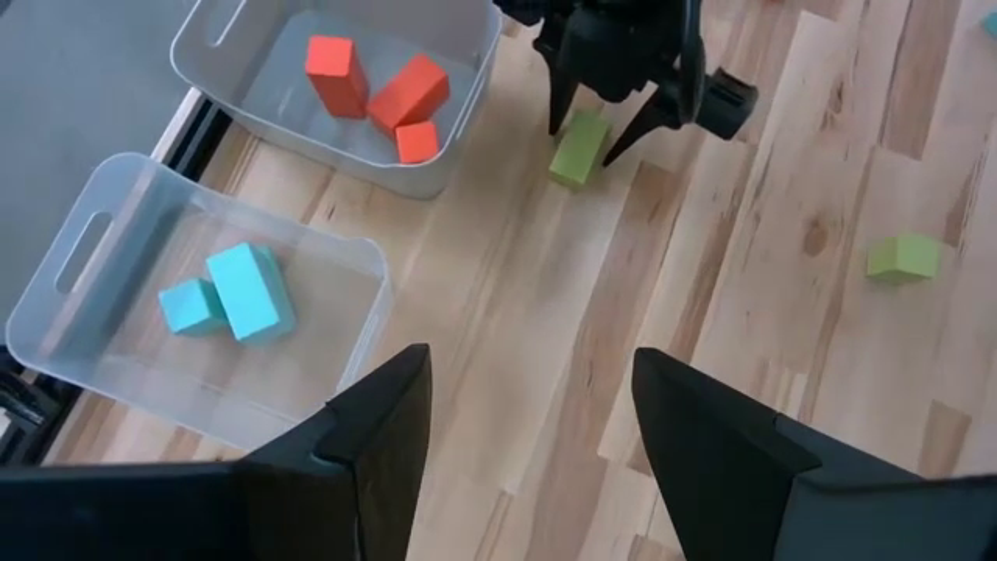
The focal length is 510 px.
Question: As pictured, are the gripper fingers to the left or the right of the lime green bar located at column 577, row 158?
Answer: left

Question: Looking at this image, if the gripper moves 40 cm forward, will the fingertips travel beyond the lime green bar? Return a boolean.
Answer: True

Question: Are the parallel jaws to the left of the small red-orange cube located at column 416, row 141? Return a boolean.
Answer: False

Question: Suppose the gripper extends 12 cm forward. Do the fingertips end up beyond the point level with the small red-orange cube located at column 416, row 141? Return a boolean.
Answer: False

